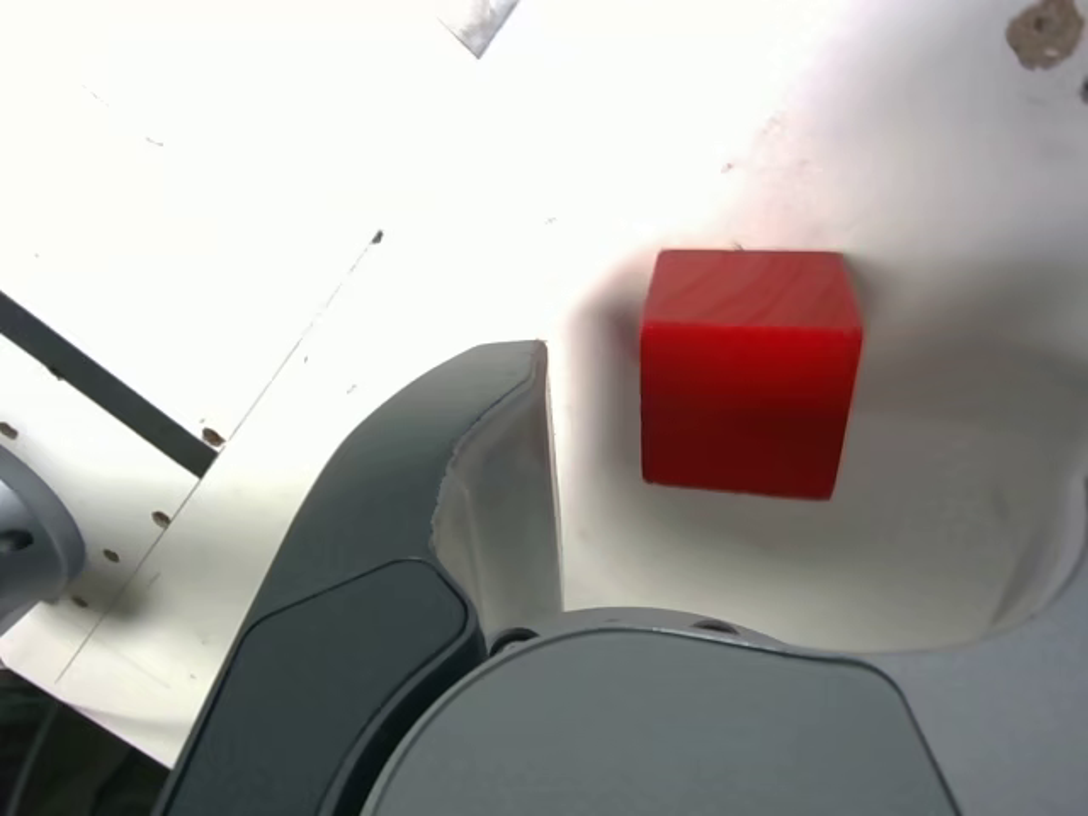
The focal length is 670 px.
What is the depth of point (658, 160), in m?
0.148
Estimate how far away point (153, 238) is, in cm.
19.5
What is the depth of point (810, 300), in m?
0.128
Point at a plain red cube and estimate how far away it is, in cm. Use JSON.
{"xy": [748, 369], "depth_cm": 12.4}
